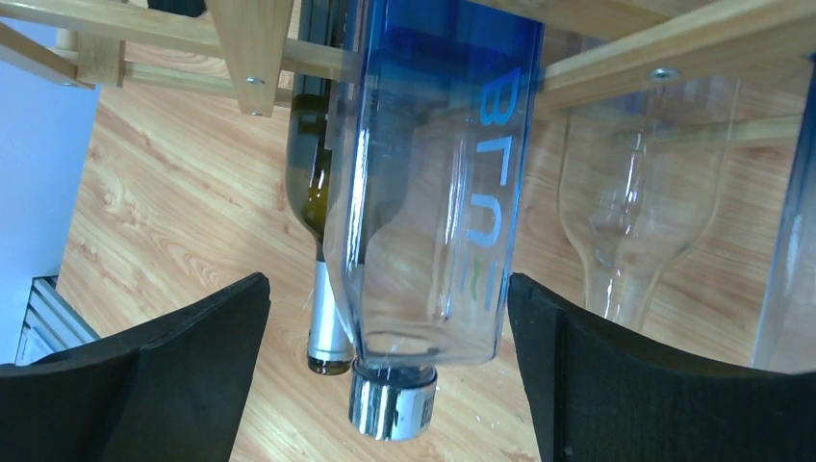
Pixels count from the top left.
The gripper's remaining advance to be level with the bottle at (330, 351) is 20 mm.
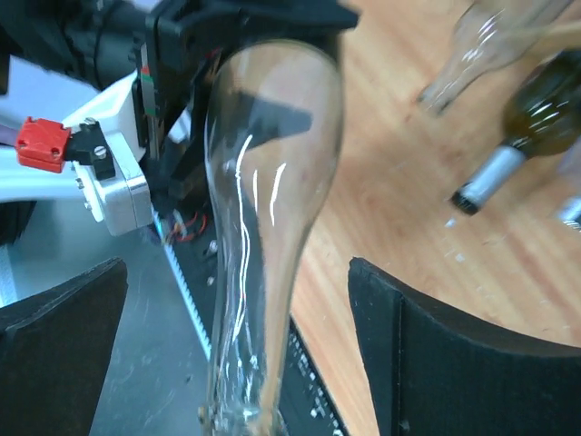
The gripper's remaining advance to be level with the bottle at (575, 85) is 223 mm.
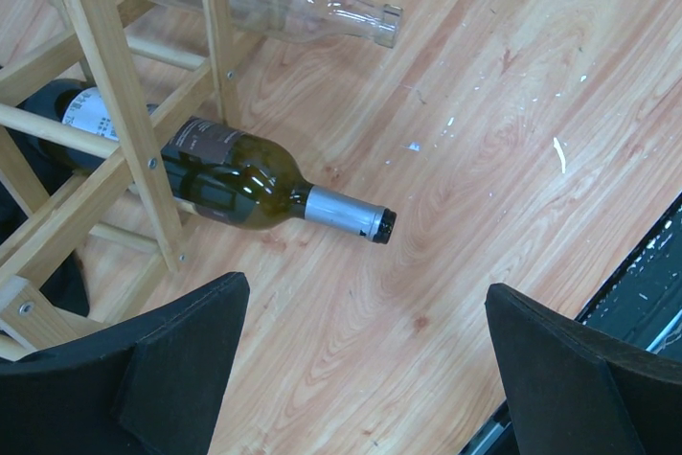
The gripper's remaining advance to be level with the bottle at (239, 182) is 138 mm.
